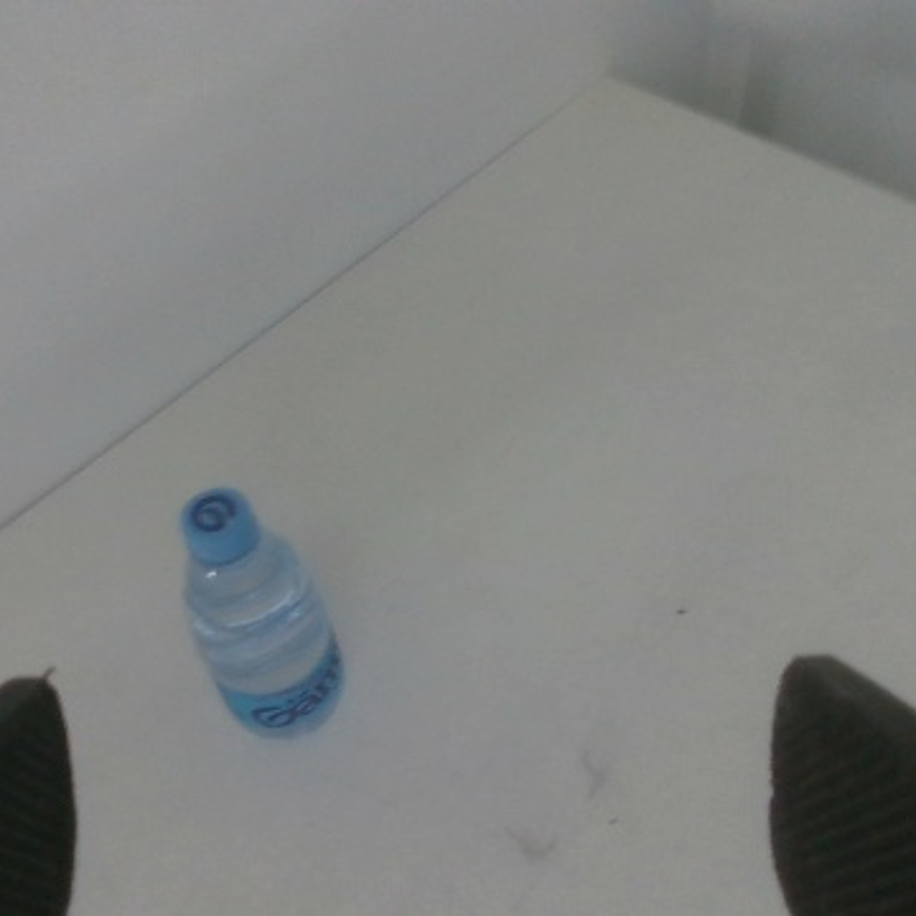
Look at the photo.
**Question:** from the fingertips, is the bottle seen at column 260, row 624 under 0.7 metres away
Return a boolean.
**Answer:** True

